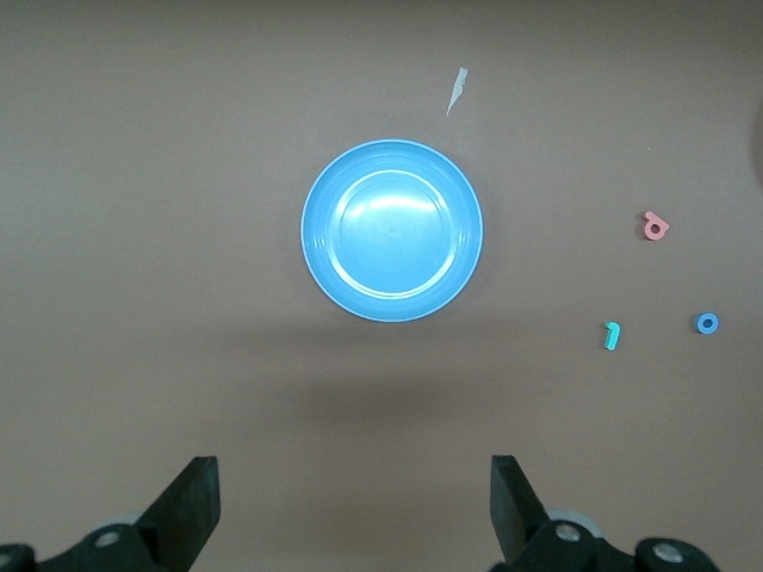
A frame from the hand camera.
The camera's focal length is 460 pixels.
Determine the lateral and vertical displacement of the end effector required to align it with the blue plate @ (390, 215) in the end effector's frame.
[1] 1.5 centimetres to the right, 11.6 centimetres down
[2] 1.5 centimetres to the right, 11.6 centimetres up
2
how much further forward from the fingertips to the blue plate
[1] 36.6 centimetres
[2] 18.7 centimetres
1
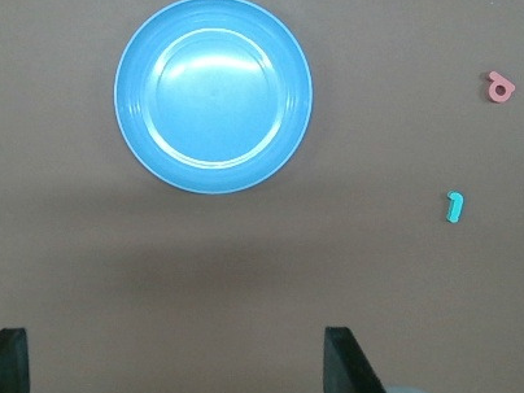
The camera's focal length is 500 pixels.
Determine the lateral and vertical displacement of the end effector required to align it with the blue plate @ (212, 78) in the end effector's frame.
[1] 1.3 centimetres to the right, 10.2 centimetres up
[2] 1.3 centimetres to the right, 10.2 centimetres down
1
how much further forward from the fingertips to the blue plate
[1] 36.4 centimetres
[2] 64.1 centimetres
1
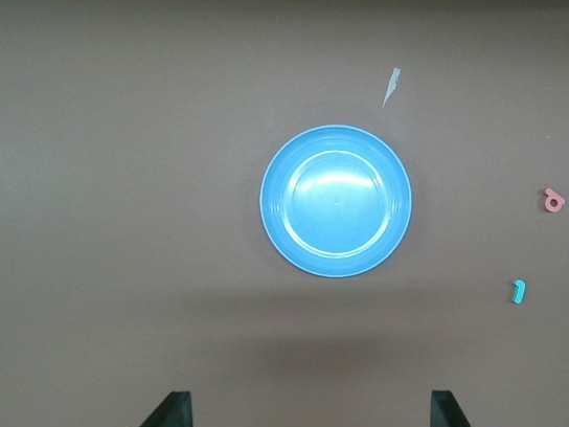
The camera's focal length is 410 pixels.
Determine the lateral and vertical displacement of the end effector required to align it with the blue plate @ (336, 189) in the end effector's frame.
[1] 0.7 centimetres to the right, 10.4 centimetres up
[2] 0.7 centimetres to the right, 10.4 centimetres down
1
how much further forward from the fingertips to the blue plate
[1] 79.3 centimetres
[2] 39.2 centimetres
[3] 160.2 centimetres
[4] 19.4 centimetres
2
